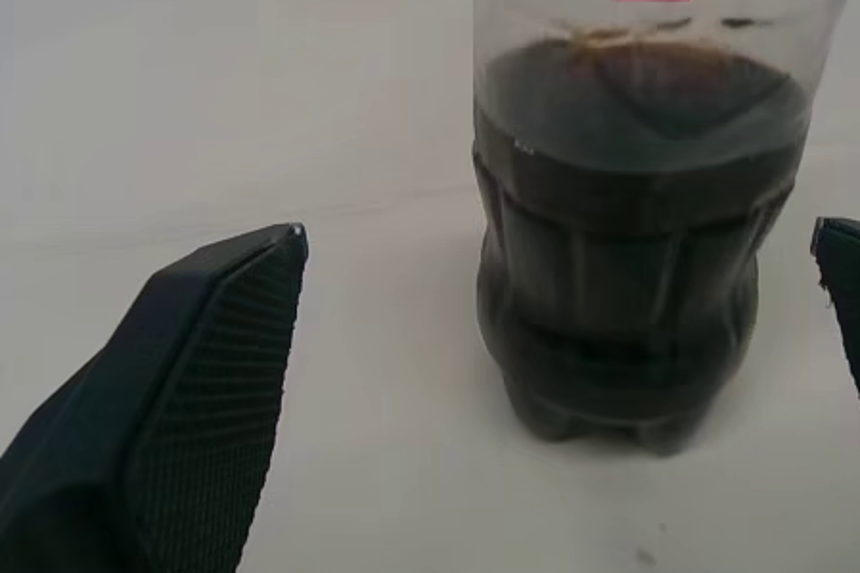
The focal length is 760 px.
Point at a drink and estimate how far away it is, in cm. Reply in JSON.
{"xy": [638, 161], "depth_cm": 11.7}
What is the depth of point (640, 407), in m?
0.15
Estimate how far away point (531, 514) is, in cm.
15.4
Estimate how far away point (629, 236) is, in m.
0.12
